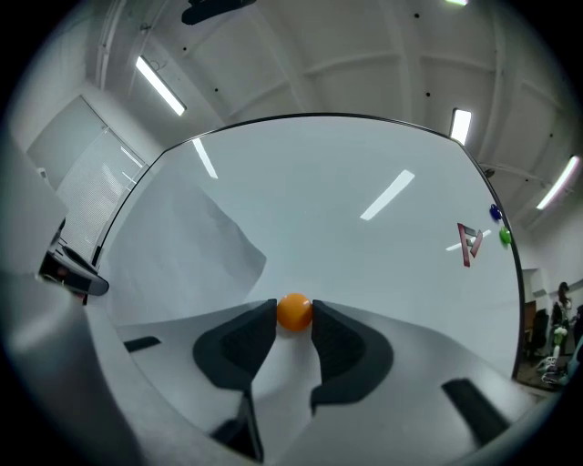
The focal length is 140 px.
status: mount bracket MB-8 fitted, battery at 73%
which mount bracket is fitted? The fitted mount bracket is MB-8.
Which is at a greater distance from the camera, the point at x=378, y=197 or the point at x=333, y=248? The point at x=378, y=197.
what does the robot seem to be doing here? Gripping a small ball
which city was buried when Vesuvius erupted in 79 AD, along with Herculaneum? Pompeii was buried along with Herculaneum.
Camera distance of the point @ x=182, y=246? In inches, please. Roughly is fine. ~6 inches.
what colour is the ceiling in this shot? The ceiling is white.
Between the point at x=378, y=197 and the point @ x=182, y=246, what's the distance? In inches, please. Roughly is fine. ~10 inches.
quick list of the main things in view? Orange ball, black gripper fingers, white board, ceiling lights
Check if the point at x=240, y=123 is closer to camera than the point at x=179, y=194. (Y/N) N.
